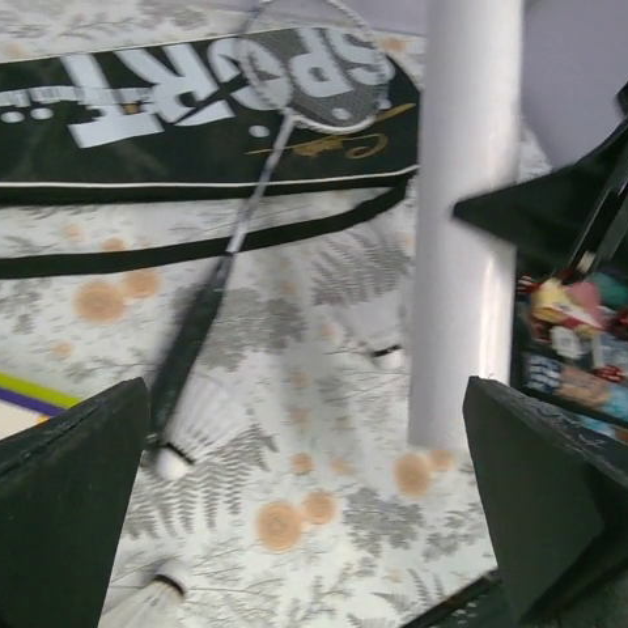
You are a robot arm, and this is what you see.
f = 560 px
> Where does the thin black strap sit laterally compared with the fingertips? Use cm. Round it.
21 to the left
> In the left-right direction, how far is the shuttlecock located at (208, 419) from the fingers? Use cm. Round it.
8 to the left
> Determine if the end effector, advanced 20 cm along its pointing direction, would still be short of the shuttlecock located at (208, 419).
No.
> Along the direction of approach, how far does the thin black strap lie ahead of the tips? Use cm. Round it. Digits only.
25
